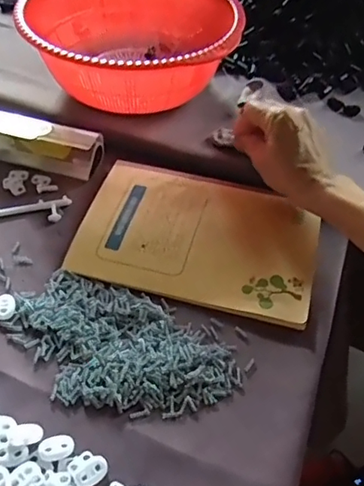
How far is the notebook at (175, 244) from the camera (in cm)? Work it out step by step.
Endpoints: (85, 214), (315, 270)
Real size ~ 21.0 cm
Size in pixels = sqrt((315 - 85)**2 + (270 - 214)**2) = 237 px
Focal length ~ 530 px
Distance = focal length * real size / size in pixels = 530 * 21.0 / 237 = 47.0 cm
